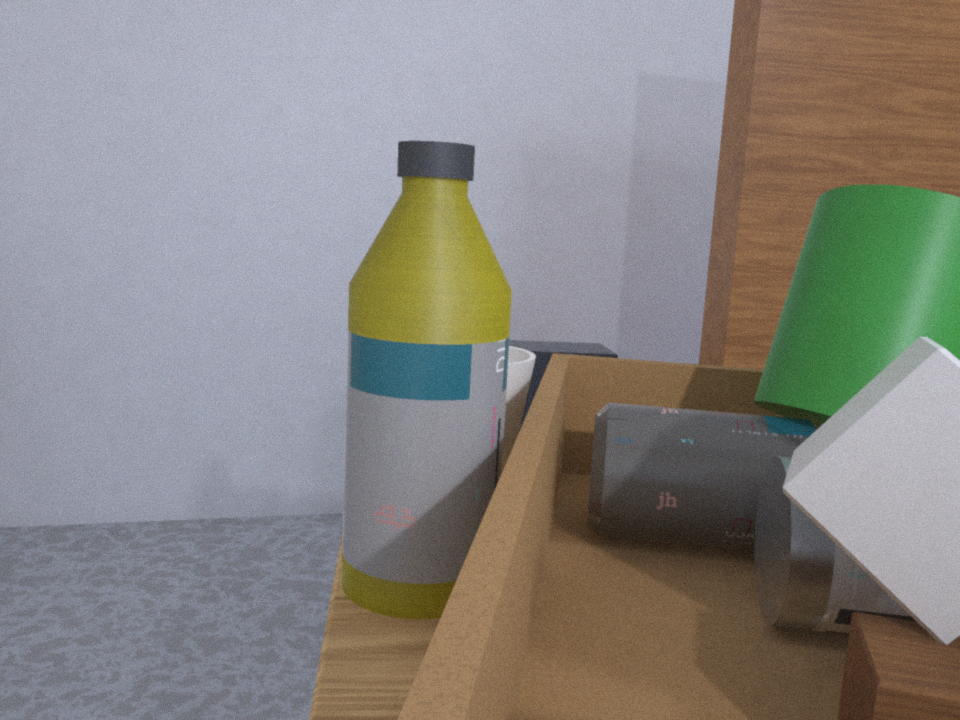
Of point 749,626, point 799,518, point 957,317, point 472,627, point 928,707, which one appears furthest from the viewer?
point 957,317

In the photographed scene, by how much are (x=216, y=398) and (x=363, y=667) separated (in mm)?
2575

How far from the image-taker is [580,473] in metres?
0.506

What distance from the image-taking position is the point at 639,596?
0.346 m

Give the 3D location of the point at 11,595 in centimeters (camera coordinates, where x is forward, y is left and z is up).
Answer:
(219.5, 124.2, -62.4)

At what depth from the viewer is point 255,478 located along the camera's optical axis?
9.208 ft

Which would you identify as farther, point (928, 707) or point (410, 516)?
point (410, 516)

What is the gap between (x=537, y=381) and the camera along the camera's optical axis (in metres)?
2.167

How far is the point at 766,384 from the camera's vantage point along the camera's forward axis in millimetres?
399

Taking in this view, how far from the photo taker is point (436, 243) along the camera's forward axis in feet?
1.009

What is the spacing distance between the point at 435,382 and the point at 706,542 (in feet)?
0.542

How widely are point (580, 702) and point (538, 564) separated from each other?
68 millimetres

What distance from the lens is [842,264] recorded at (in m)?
0.378

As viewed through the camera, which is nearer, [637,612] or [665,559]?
[637,612]

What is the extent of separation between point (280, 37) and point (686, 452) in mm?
2536

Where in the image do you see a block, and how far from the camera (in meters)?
(894,483), 0.234 meters

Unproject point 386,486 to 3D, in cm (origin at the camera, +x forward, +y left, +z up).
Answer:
(31.6, 3.6, -4.8)

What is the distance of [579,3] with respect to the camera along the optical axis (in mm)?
2789
